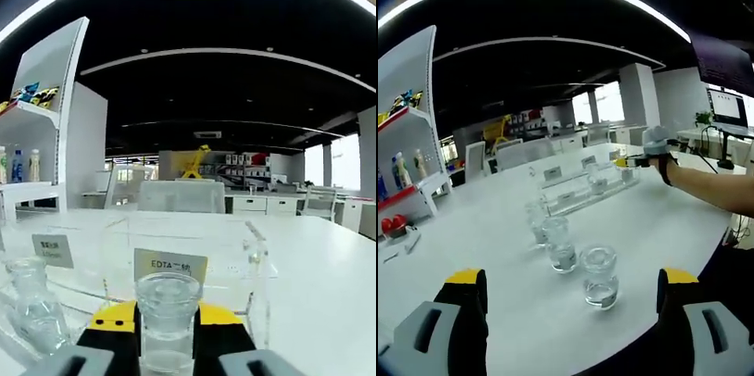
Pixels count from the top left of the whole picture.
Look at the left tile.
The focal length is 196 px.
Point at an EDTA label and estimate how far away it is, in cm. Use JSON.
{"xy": [171, 264], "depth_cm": 12.5}
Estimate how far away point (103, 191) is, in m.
2.589
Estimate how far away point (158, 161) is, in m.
5.580
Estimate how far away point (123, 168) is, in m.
1.312
